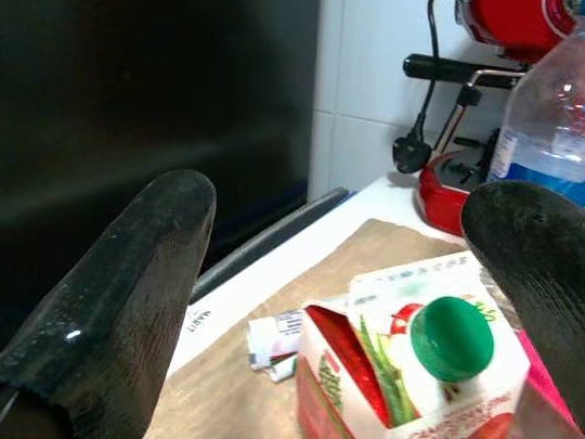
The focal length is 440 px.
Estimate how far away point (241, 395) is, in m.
0.222
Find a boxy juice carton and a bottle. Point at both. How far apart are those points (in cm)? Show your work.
Boxy juice carton: at (420, 358), depth: about 13.8 cm
Bottle: at (582, 119), depth: about 17.6 cm
Difference in the image plane: about 11.0 cm
Depth difference = 17.6 - 13.8 = 3.8 cm
Total distance = sqrt(difference in the image plane^2 + depth difference^2) = sqrt(11.0^2 + 3.8^2) = 11.6 cm
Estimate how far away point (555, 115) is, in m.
0.182
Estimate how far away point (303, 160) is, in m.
0.644
